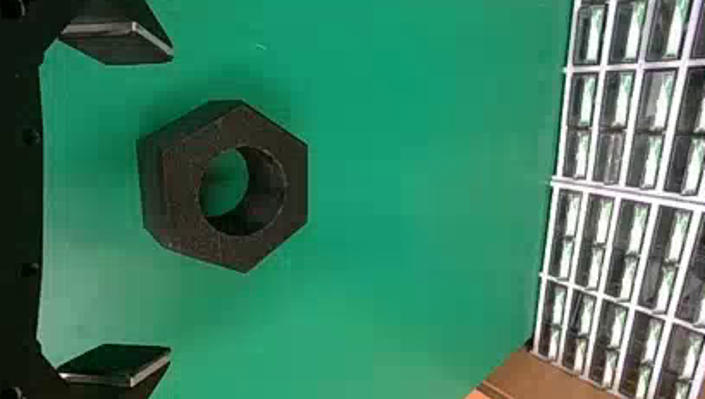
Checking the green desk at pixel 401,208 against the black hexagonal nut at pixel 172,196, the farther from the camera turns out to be the green desk.
